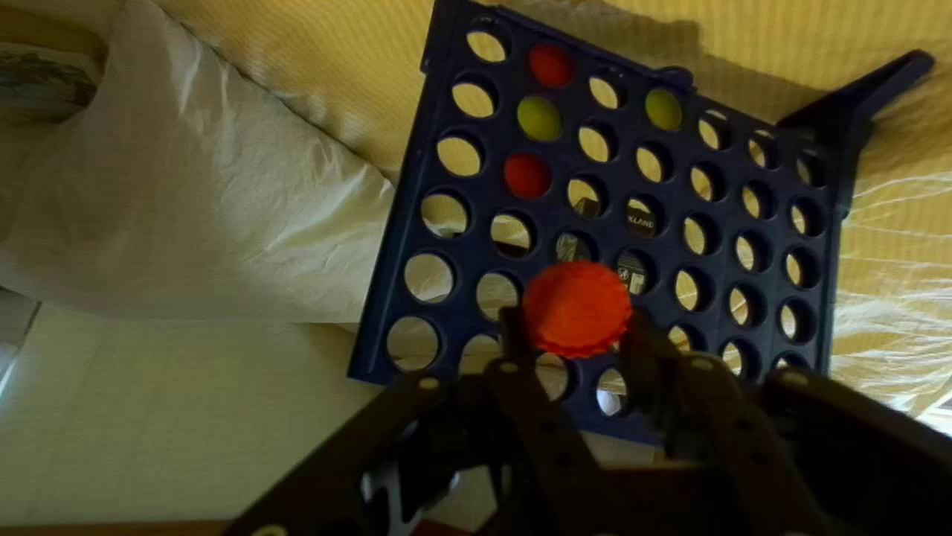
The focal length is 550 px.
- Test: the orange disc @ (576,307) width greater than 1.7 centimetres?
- yes
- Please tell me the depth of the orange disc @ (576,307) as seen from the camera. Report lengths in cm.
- 15.9 centimetres
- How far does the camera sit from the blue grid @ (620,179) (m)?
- 0.265 metres
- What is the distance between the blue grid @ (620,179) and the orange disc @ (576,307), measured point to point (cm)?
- 12.6 centimetres
